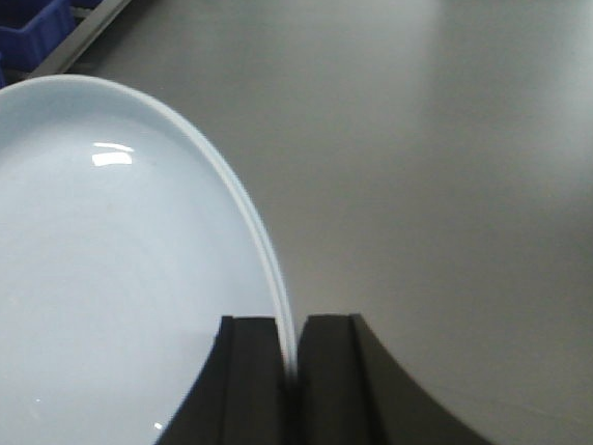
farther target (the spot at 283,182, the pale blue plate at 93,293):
the spot at 283,182
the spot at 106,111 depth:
0.162 m
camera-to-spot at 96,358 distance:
0.168 m
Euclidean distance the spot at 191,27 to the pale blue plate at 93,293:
2.519 m
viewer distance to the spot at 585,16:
2.066 m
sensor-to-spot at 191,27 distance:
2.454 m
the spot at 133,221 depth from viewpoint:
0.168 m
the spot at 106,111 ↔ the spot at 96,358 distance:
0.080 m
